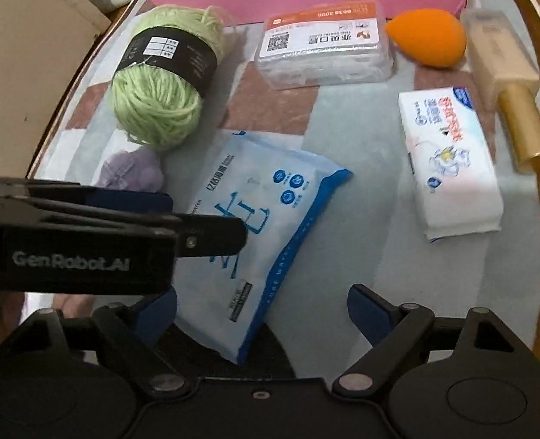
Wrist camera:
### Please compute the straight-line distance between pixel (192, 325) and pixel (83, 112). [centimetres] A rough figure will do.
32 centimeters

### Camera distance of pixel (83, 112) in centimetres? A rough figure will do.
33 centimeters

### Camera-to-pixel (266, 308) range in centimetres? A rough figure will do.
16 centimeters

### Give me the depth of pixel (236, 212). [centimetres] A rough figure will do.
18 centimeters

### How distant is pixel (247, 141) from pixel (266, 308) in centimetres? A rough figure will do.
10 centimeters

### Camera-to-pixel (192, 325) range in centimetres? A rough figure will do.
16 centimeters

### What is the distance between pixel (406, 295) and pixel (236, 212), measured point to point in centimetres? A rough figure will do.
10 centimeters

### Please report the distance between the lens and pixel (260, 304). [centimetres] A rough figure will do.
15 centimeters

